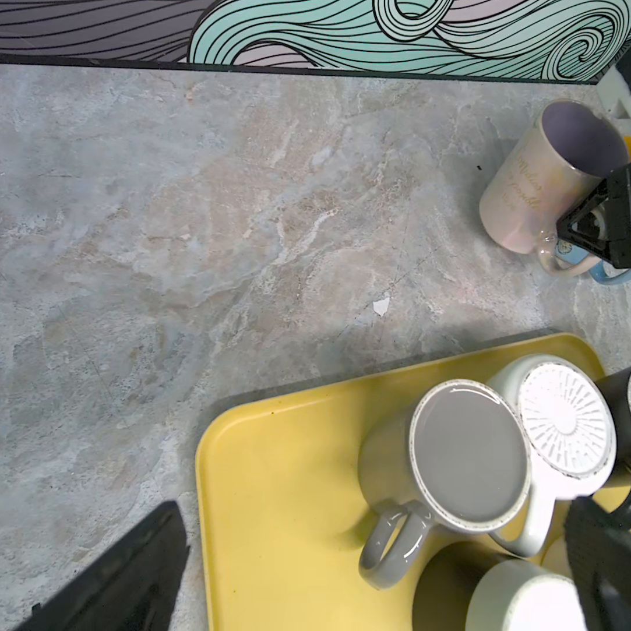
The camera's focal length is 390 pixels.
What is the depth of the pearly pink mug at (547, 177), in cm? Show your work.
Actual size ≈ 7.2 cm
Edges: (515, 146), (576, 205)
Size in pixels = √((576 − 515)² + (205 − 146)²) = 85 px
Depth = focal length × actual size ÷ size in pixels = 390 × 7.2 ÷ 85 = 33.0 cm
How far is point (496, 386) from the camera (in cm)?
28.4
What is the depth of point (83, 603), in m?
0.06
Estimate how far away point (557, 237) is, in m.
0.38
